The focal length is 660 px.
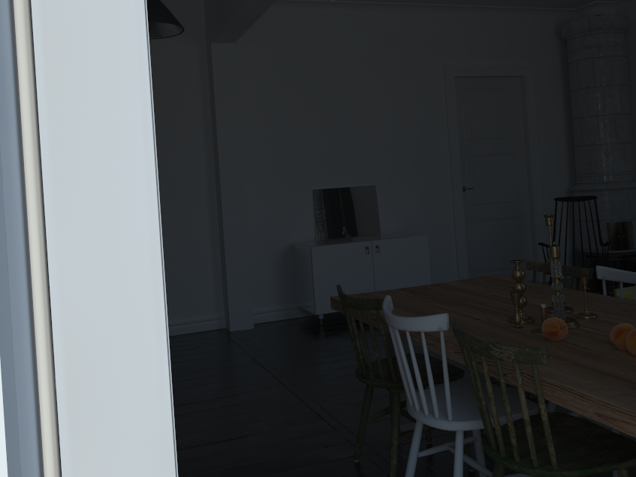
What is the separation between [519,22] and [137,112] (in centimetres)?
781

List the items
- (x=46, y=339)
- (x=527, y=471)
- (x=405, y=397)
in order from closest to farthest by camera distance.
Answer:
(x=46, y=339), (x=527, y=471), (x=405, y=397)

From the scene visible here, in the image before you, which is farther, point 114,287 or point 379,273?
point 379,273

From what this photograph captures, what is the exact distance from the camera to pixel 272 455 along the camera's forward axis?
11.0 ft

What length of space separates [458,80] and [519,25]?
1.04 meters

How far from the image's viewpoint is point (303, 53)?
644 cm

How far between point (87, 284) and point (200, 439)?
3536mm

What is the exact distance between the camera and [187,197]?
6131 millimetres

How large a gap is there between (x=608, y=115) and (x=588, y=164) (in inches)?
22.3

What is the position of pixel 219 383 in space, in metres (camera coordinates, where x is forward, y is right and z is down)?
(4.60, -0.67, 0.98)

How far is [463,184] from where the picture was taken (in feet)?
23.8

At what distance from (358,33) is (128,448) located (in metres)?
6.73

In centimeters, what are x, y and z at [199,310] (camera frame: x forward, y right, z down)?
(624, -110, 66)

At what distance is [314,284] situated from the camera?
6029 millimetres

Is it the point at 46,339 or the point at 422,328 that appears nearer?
the point at 46,339

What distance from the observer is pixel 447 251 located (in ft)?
23.4

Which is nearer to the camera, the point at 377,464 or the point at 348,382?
the point at 377,464

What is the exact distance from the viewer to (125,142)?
287mm

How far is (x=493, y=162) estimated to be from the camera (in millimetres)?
7363

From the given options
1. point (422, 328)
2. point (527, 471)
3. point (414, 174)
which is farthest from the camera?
point (414, 174)

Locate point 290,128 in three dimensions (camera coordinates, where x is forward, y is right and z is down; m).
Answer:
(6.44, -0.27, -1.08)

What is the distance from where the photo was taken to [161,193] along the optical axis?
6.05 metres

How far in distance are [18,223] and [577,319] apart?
269 cm
